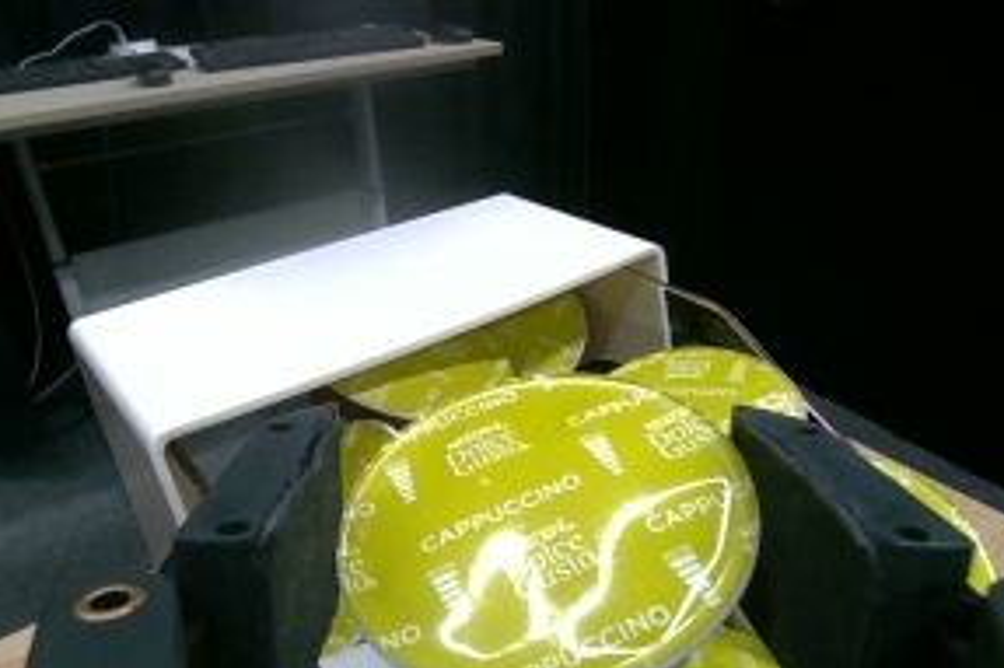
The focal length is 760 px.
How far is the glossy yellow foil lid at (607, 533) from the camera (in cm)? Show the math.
Actual size ≈ 4.9 cm
Opposite edges: (342, 554), (757, 522)
Apparent size = √((757 - 342)² + (554 - 522)²) = 416 px
Distance = focal length · actual size / apparent size = 760 · 4.9 / 416 = 9.0 cm
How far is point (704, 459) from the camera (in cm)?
9.1
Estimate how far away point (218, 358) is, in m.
0.161
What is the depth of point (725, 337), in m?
0.189
